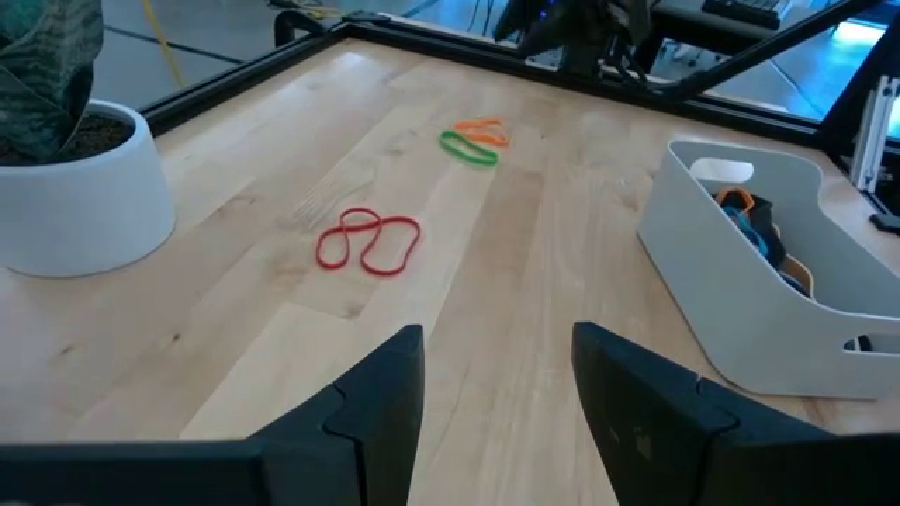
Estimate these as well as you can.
Question: How far is the fingertip position from the potted plant?
Answer: 0.261m.

